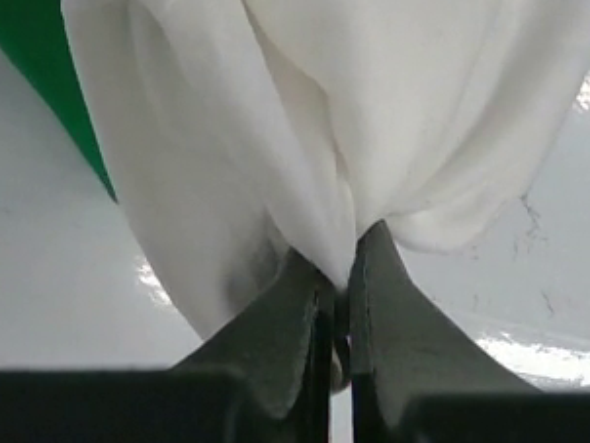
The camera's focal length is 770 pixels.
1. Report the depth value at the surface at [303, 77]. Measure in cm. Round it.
13 cm
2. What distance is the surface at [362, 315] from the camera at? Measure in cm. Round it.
10 cm
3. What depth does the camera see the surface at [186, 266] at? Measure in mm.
144 mm
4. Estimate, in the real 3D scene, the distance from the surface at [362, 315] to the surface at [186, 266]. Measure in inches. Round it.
2 in
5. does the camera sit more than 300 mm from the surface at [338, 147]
no
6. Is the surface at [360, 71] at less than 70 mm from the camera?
no
